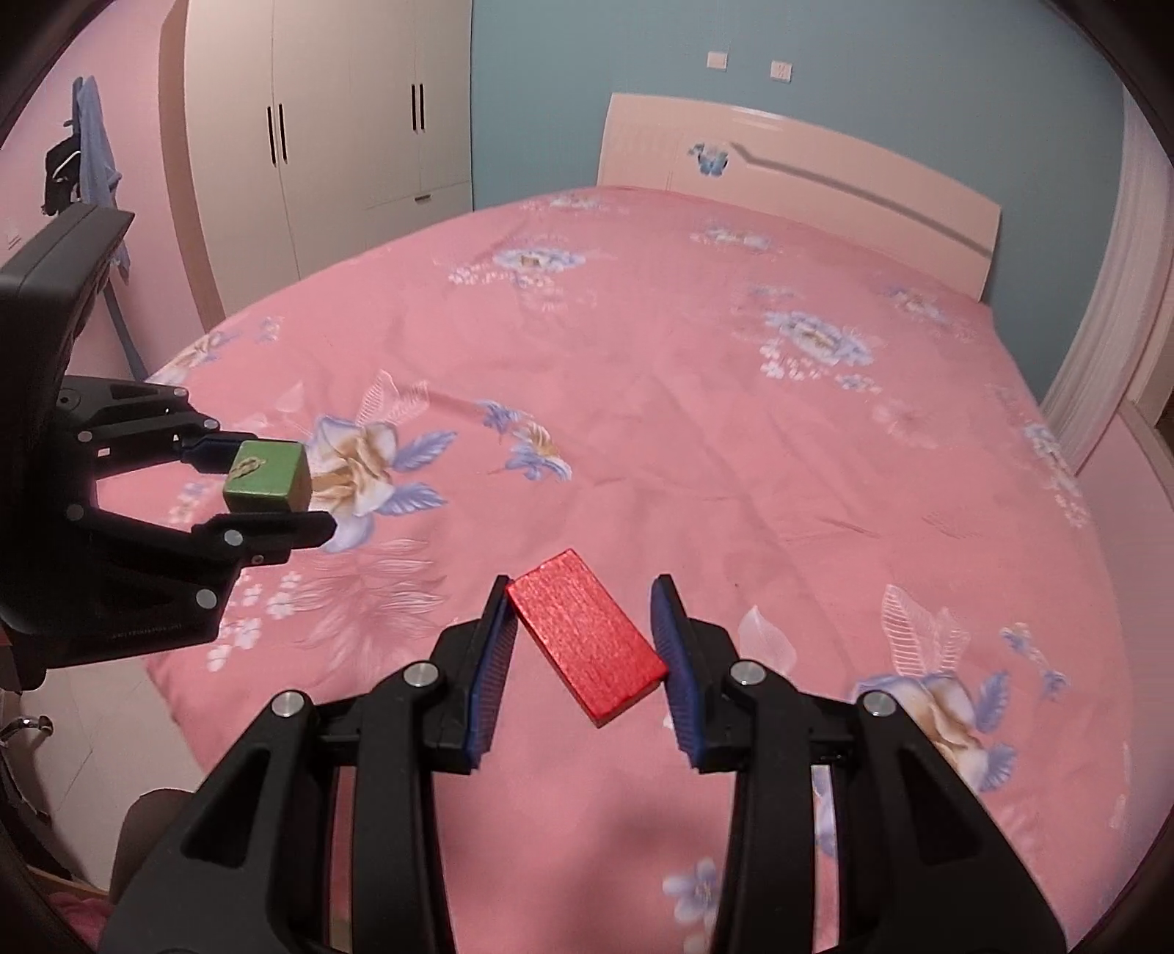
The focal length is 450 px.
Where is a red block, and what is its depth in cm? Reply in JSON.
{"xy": [609, 667], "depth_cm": 9.3}
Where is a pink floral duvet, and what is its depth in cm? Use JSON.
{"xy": [735, 402], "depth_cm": 53.3}
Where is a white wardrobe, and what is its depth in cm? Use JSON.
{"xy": [307, 177], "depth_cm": 133.8}
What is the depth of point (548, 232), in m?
1.105
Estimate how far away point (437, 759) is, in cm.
6.5
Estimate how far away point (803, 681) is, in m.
0.282
